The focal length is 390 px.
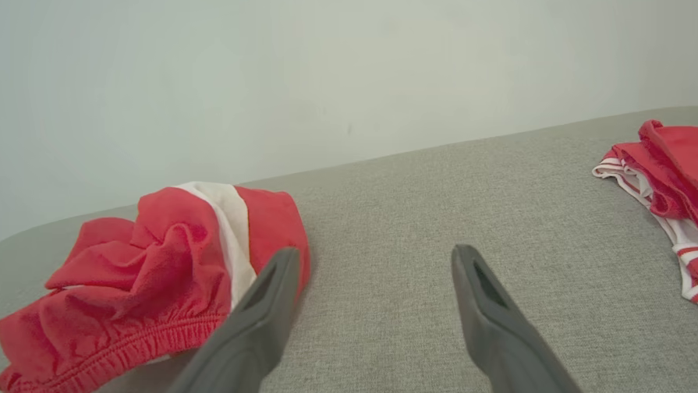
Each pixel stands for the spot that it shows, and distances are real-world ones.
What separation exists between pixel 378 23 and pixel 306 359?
19.29 inches

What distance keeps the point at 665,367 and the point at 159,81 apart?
2.354ft

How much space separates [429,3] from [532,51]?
16.0 centimetres

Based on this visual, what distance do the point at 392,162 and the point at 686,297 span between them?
312mm

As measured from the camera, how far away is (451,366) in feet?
0.611

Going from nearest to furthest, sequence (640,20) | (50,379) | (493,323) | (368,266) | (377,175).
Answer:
(493,323) < (50,379) < (368,266) < (377,175) < (640,20)

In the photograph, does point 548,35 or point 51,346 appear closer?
point 51,346

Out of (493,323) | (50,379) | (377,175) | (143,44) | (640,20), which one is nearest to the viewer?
(493,323)

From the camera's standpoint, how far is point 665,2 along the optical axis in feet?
1.606

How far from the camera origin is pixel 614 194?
269 mm

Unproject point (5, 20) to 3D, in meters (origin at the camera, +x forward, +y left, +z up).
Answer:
(0.650, 0.526, 0.268)

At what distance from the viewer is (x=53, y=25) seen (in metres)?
0.642

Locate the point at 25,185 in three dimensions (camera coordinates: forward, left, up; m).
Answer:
(0.789, 0.622, 0.018)

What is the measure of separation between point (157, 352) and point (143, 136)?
1.938 ft

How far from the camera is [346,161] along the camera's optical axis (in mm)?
668

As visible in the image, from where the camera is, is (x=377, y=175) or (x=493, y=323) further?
(x=377, y=175)

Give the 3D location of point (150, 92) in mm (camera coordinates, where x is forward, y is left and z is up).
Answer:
(666, 315, 163)

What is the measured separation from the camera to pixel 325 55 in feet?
1.961

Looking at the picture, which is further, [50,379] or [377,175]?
[377,175]

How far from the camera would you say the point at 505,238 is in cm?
25.6

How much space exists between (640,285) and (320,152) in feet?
1.746

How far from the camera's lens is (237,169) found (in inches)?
27.74

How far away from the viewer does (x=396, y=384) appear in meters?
0.187
